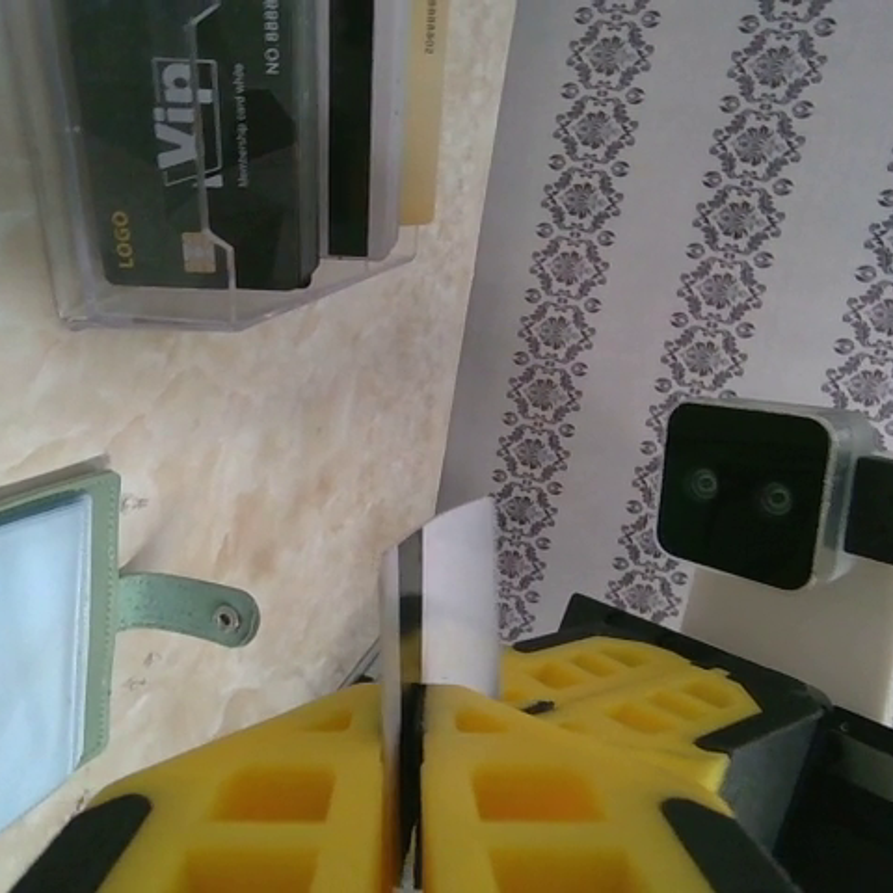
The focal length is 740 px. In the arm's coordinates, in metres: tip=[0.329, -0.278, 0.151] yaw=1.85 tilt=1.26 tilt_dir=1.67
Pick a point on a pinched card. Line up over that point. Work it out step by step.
Pinched card: pixel (445, 596)
Where the gripper would land: left of the picture
Error right in the picture ~ 0.009 m
Error up in the picture ~ 0.015 m
Picture right, in the arm's axes = (cos(yaw), sin(yaw)) = (cos(1.85), sin(1.85)) = (-0.276, 0.961)
Picture up, in the arm's axes = (-sin(yaw), cos(yaw)) = (-0.961, -0.276)
Move = error right * picture right + error up * picture up = 0.009 * (-0.276, 0.961) + 0.015 * (-0.961, -0.276) = (-0.017, 0.005) m
New position = tip + move = (0.329, -0.278) + (-0.017, 0.005) = (0.312, -0.273) m
Distance to move = sqrt((-0.017)**2 + 0.005**2) = 0.018 m
Lined up before moving (within 0.02 m)? 0.018 < 0.02, so yes
